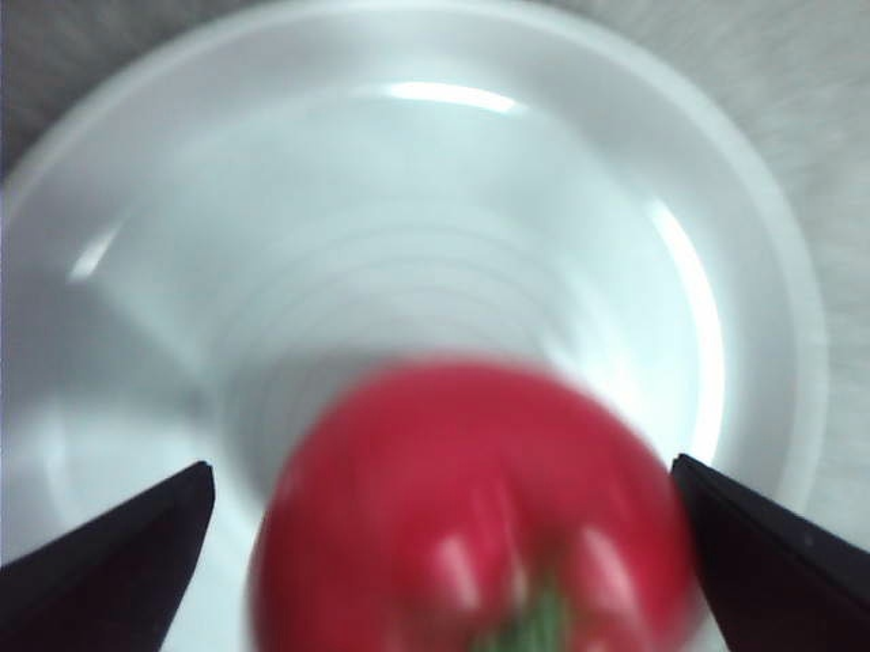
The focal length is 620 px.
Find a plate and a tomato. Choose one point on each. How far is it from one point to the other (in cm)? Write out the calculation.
Plate: pixel (409, 204), depth ≈ 13.4 cm
Tomato: pixel (476, 516), depth ≈ 10.3 cm
Difference across the image ≈ 6.0 cm
Depth difference = 13.4 - 10.3 = 3.1 cm
Distance = √(difference across the image² + depth difference²) = √(6.0² + 3.1²) = 6.8 cm
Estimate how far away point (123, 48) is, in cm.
11.4
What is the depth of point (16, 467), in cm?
13.2
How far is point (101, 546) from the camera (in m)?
0.089
